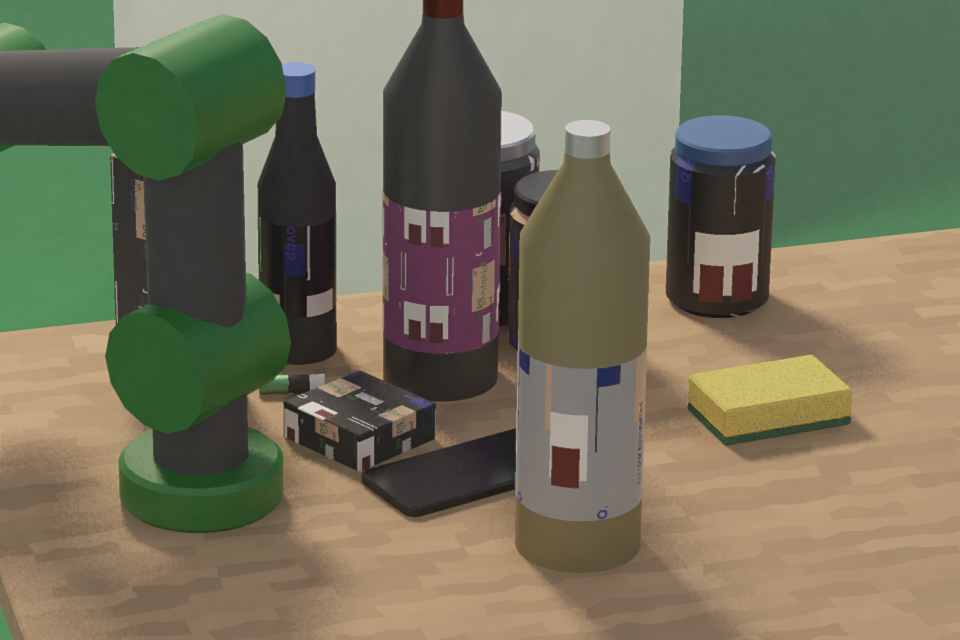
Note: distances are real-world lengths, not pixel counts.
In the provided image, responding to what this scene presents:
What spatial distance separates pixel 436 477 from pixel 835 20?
2979 mm

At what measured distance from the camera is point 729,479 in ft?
8.873

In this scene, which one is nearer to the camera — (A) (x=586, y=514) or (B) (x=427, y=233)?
(A) (x=586, y=514)

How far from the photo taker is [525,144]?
289.3 cm

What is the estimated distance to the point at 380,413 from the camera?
272.9 centimetres

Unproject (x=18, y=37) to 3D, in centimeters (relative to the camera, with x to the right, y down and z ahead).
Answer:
(-34.2, -20.9, 276.7)

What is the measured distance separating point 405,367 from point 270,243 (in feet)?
0.464

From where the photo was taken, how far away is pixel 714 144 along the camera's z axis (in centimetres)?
291.1

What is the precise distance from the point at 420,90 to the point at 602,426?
33.5 centimetres

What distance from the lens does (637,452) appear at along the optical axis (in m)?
2.559

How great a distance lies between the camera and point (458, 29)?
2730 mm

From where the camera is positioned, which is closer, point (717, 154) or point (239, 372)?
point (239, 372)

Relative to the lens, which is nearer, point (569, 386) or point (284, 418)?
point (569, 386)

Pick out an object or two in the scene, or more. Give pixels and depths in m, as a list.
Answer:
- battery (293, 384): 2.819 m
- bottle (300, 223): 2.826 m

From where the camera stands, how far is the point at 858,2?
18.472 feet

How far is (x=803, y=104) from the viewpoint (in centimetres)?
523.8

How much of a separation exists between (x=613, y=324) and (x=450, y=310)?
30.9cm

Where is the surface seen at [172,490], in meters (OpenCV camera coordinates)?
(-0.214, 0.119, 2.606)
